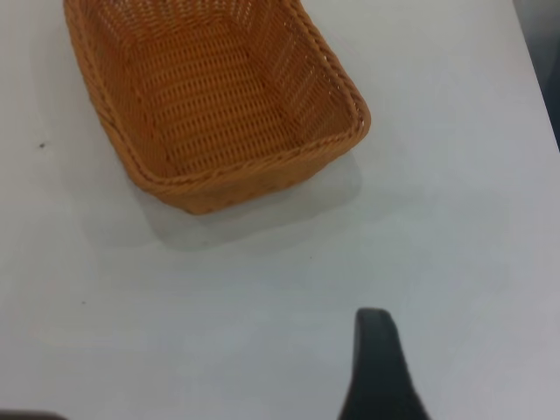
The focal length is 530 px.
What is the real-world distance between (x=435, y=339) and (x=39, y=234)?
343mm

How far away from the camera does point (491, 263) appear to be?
1.547 feet

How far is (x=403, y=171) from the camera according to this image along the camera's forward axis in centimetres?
51.7

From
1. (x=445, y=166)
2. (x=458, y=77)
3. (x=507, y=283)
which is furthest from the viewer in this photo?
(x=458, y=77)

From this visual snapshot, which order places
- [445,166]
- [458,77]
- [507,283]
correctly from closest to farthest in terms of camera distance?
[507,283] < [445,166] < [458,77]

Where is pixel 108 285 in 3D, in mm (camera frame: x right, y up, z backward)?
(-139, -59, -442)

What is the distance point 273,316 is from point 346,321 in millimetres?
60

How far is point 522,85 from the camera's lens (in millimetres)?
583

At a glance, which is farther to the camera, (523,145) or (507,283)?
(523,145)

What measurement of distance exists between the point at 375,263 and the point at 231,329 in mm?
138

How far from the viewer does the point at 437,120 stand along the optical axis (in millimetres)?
552

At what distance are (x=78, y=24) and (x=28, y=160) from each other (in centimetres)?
13.6

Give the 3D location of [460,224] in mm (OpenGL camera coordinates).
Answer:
(169, -10, -490)

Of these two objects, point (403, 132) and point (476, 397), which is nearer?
point (476, 397)

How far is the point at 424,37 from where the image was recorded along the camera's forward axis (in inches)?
24.16

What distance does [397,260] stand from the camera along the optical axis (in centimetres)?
46.8

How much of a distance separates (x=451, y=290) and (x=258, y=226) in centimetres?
17.5

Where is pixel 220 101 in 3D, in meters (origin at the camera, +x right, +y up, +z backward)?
(-0.054, 0.112, -0.526)

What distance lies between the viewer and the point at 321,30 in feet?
1.998

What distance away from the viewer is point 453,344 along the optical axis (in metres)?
0.433

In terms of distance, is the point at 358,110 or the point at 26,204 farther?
the point at 26,204

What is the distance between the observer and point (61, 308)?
43.0cm

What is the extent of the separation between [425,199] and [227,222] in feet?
0.613
